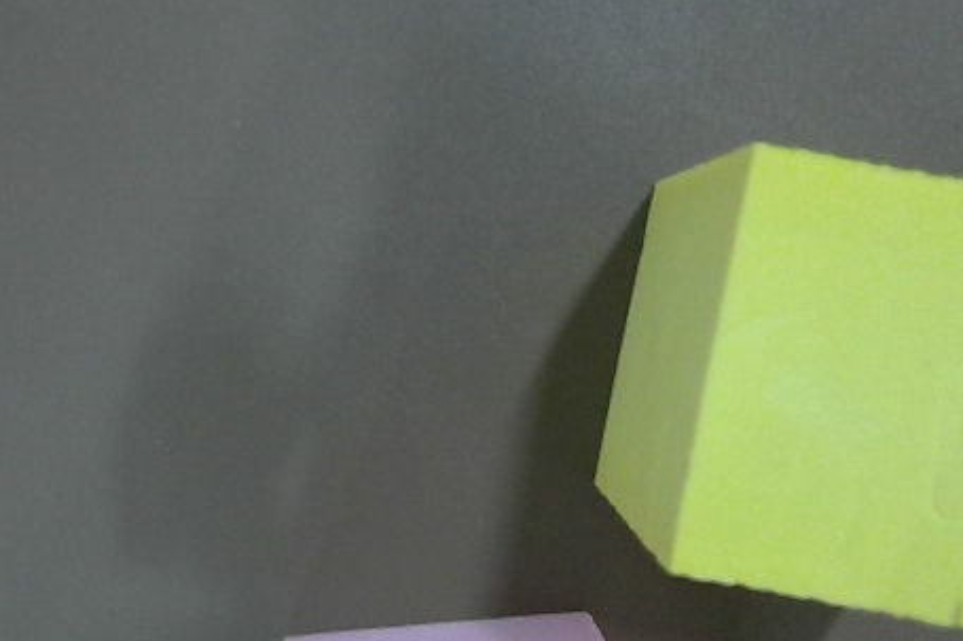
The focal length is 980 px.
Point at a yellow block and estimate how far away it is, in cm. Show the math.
Pixel: (839, 415)
Edge pixels: (823, 600), (905, 171)
Apparent size = √((905 - 823)² + (600 - 171)²) = 437 px
Actual size ≈ 6.0 cm
Distance = focal length × actual size / apparent size = 980 × 6.0 / 437 = 13.5 cm
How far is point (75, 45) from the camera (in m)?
0.197
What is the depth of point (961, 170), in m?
0.192
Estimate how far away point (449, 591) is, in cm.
20.0
